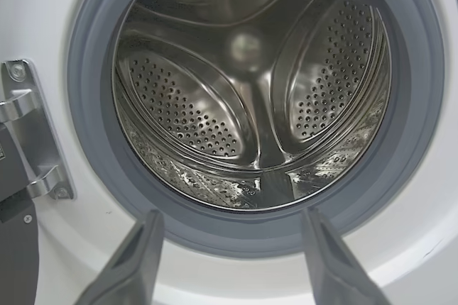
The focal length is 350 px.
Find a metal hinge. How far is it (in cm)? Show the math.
Pixel: (22, 115)
Edge pixels: (5, 61), (48, 194)
Apparent size = sqrt((48 - 5)**2 + (194 - 61)**2) = 140 px
Real size ~ 12.5 cm
Depth = focal length * real size / apparent size = 350 * 12.5 / 140 = 31.2 cm
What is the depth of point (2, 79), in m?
0.31
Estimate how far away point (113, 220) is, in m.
0.39
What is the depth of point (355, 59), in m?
0.69
